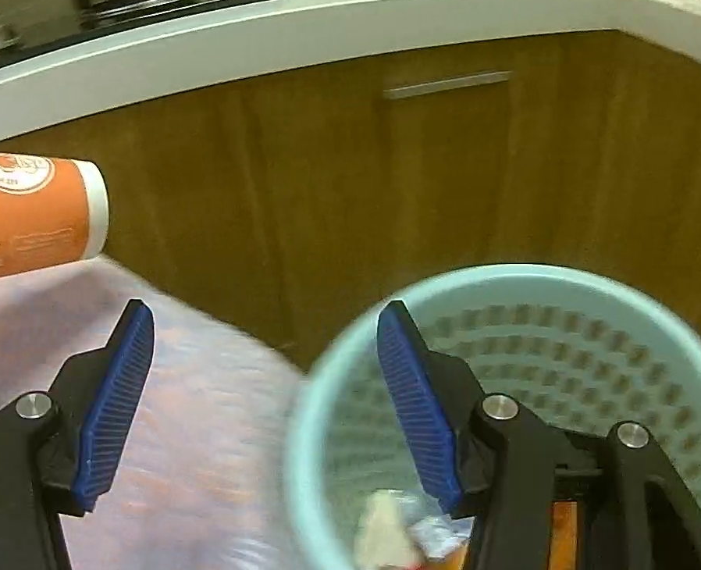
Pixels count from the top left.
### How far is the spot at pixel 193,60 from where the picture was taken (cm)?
~34.1 centimeters

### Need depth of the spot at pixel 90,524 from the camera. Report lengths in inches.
~6.2 inches

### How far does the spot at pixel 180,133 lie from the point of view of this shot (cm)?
~38.9 centimeters

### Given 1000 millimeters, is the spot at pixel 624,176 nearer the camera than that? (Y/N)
Y

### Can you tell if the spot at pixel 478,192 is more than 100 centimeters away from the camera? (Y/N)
N

